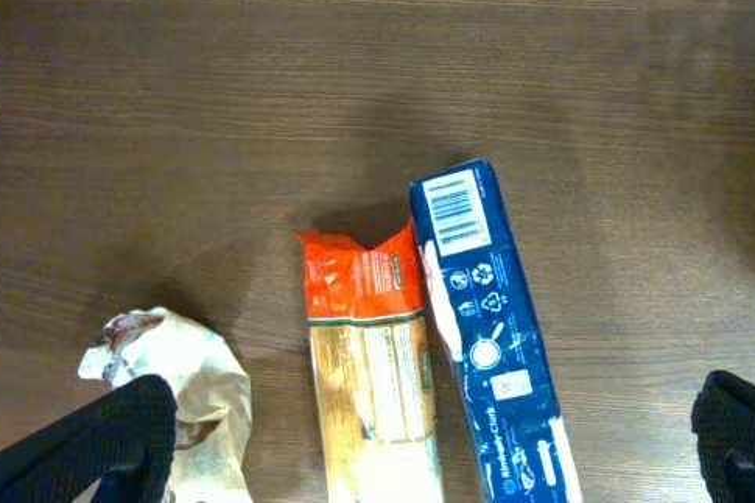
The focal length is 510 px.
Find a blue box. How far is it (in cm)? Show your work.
Location: (475, 279)
Edges: (447, 353), (537, 328)
Size in the image = √((537 - 447)² + (353 - 328)²) = 93 px
Actual size ≈ 5.5 cm
Depth = focal length × actual size / size in the image = 510 × 5.5 / 93 = 30.2 cm
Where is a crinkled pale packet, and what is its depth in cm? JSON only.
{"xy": [154, 341], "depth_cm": 32.4}
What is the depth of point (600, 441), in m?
0.360
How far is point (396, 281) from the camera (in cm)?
33.1
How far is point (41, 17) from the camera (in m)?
0.402
